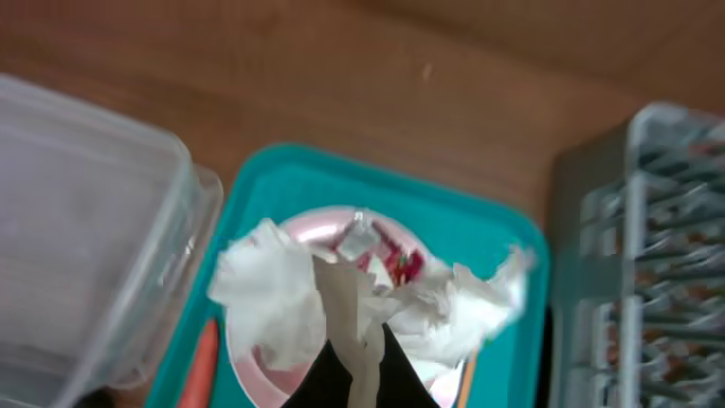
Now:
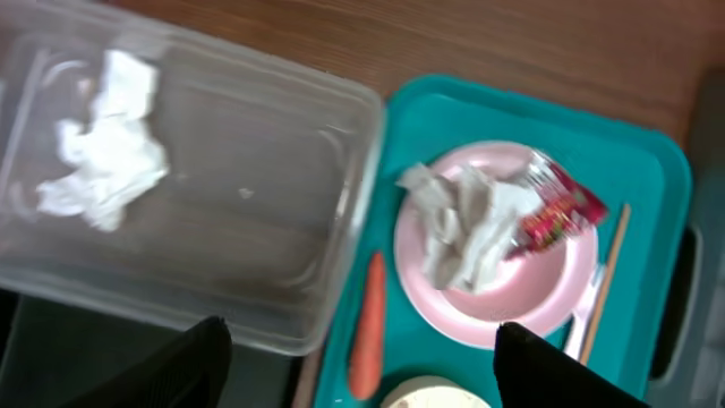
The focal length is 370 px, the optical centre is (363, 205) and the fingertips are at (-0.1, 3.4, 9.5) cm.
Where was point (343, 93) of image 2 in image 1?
[140, 138]
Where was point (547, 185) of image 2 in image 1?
[373, 246]
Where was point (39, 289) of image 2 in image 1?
out of view
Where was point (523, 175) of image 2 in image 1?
[347, 235]
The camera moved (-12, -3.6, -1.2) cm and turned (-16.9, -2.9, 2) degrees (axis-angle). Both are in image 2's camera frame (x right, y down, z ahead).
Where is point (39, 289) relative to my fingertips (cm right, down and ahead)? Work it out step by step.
Same point in image 1: out of view, so can't triangulate
Estimated depth: about 22.7 cm
Right of the camera: about -20.2 cm
Down from the camera: about 5.2 cm
From the fingertips = (right, down, depth) - fingertips = (-20.2, 5.2, 22.7) - (-0.1, 3.4, 9.5) = (-20.1, 1.8, 13.2) cm
Between the fingers? no
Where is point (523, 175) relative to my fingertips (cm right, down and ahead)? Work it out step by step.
Same point in image 1: (347, 235)
Lens distortion: small
With the camera's turn undone = (347, 235) rotated by (16.9, 2.9, -2) degrees = (365, 125)
Shift in x = 365 - 523 = -158 px
Pixels from centre = 365 - 363 = 2 px
Depth = (focal length * move right - pixels from centre * move ahead) / shift = (370 * (-12) - 2 * (-1.2)) / (-158) = (-4440 - (-2.4)) / (-158) = -4437.6 / (-158) = 28.1 cm
Right of the camera: about 12.3 cm
Down from the camera: about -2.3 cm
From the fingertips = (right, down, depth) - fingertips = (12.3, -2.3, 28.1) - (-0.1, 3.4, 9.5) = (12.4, -5.7, 18.6) cm
Between the fingers? no
